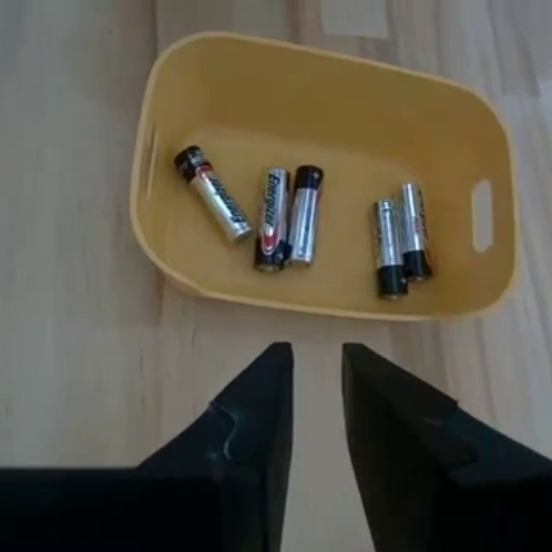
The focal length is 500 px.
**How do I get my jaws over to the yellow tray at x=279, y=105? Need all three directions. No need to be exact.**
left by 4 mm, up by 51 mm and forward by 152 mm

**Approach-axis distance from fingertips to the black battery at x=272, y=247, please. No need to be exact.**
~125 mm

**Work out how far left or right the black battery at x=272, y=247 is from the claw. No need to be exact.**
left by 8 mm

